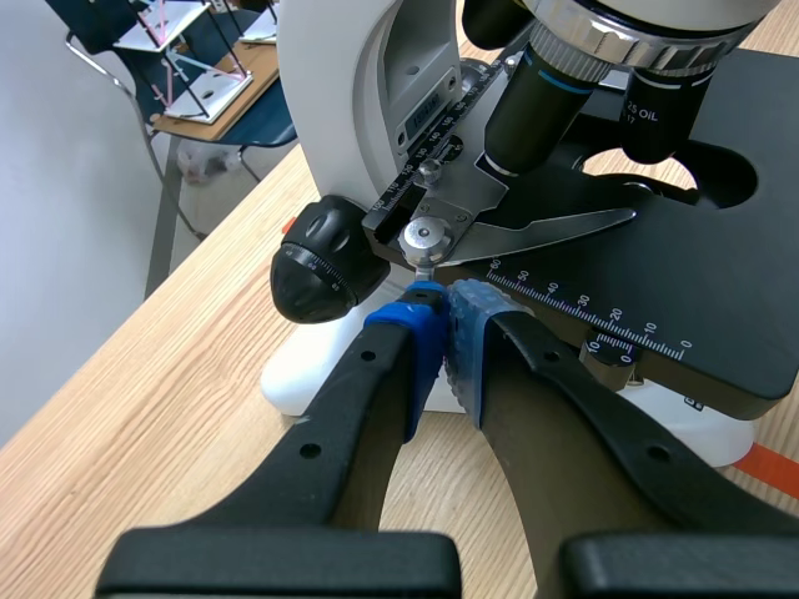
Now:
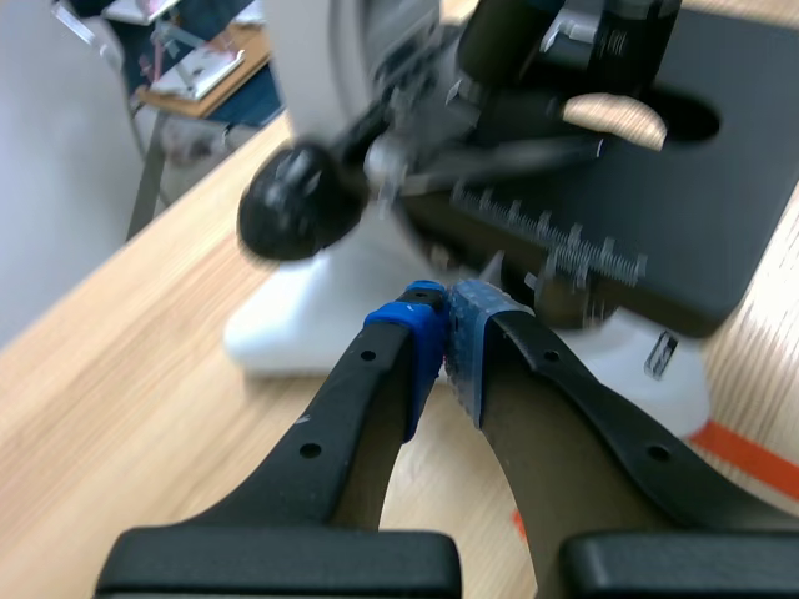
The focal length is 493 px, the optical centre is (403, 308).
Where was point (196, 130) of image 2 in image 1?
[211, 148]
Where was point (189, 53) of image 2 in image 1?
[199, 76]
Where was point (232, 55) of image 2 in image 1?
[241, 75]
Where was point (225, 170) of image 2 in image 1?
[249, 202]
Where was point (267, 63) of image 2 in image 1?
[277, 79]
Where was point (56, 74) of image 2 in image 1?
[74, 107]
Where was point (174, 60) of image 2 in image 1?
[186, 84]
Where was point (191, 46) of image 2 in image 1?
[202, 69]
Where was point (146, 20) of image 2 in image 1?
[158, 47]
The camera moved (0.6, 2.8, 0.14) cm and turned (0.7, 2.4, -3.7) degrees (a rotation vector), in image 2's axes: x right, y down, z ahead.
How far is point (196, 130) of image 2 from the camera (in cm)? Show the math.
In image 1: (211, 148)
Lens distortion: small
Without the rotation = (211, 148) rotated by (-0.7, -2.4, 3.7) degrees = (198, 139)
Shift in y = 139 − 130 = 9 px, too small to triangulate
Estimated depth ≈ 163.2 cm
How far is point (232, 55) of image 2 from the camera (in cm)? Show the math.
In image 1: (241, 75)
Lens distortion: small
Without the rotation = (241, 75) rotated by (-0.7, -2.4, 3.7) degrees = (234, 68)
Shift in y = 68 − 55 = 13 px
Pixels from centre = 68 − 308 = -240 px
Depth = (focal length × move down − pixels from centre × move ahead) ÷ shift = (493 × 2.8 − (-240) × 0.14) ÷ 13 = (1380.4 − (-33.6)) ÷ 13 = 1414 ÷ 13 = 108.8 cm
